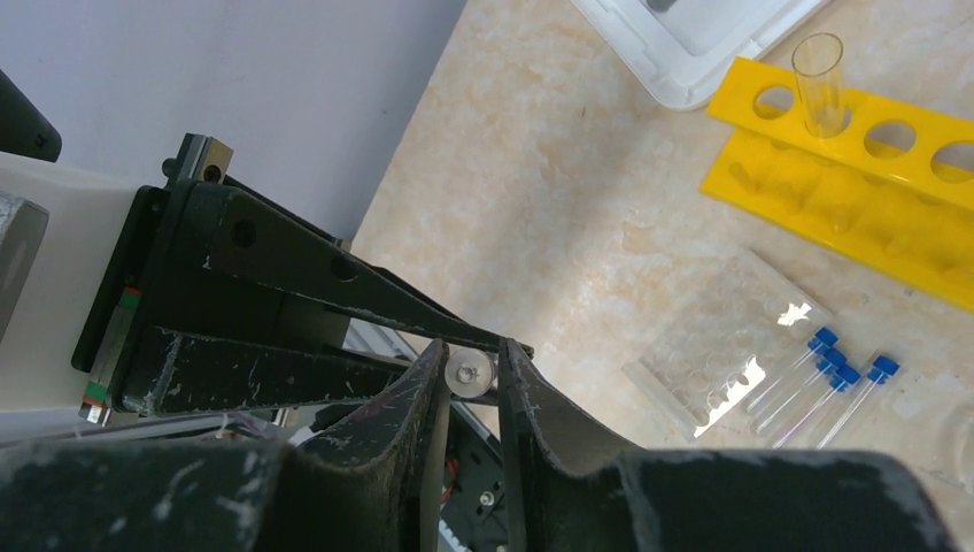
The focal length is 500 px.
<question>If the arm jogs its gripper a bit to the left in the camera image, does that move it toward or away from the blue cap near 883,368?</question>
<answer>away from</answer>
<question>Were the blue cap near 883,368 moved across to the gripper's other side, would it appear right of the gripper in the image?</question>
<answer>no</answer>
